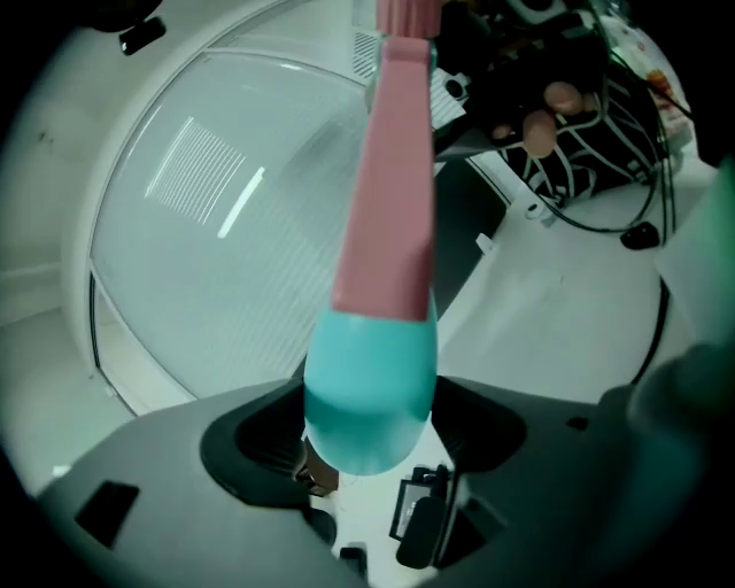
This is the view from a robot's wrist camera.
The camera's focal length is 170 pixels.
the point at x=511, y=285 depth beyond the point at x=409, y=345 (centimeters)	25.8
the point at x=363, y=354 vs the point at x=511, y=281 farther	point at x=511, y=281
the spray bottle at x=370, y=380 observed depth (centimeters)	5.9
camera depth of the point at x=446, y=386 (centimeters)	6.7
the point at x=496, y=208 z-depth (centimeters)	43.0
